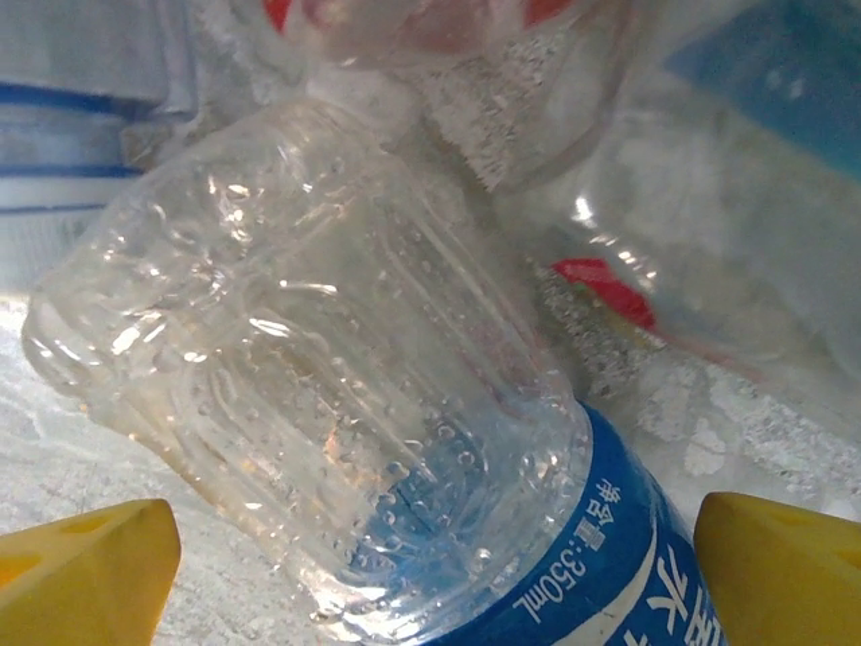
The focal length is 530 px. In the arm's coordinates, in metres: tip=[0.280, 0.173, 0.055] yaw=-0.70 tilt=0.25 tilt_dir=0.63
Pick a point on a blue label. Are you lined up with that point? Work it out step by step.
Blue label: at (599, 565)
Where the gripper would land: (427, 432)
Gap right in the picture ≈ 0.024 m
Gap up in the picture ≈ -0.001 m
Picture right, in the arm's axes = (cos(yaw), sin(yaw)) = (cos(-0.70), sin(-0.70)) = (0.765, -0.644)
Picture up, in the arm's axes = (-sin(yaw), cos(yaw)) = (0.644, 0.765)
Move = gap right × picture right + gap up × picture up = 0.024 × (0.765, -0.644) + (-0.001) × (0.644, 0.765) = (0.018, -0.016) m
Goal = tip + move = (0.280, 0.173) + (0.018, -0.016) = (0.298, 0.157) m
Distance to move = √(0.018² + (-0.016)²) = 0.024 m
Lined up (within 0.02 m)? 0.024 ≥ 0.02, so no
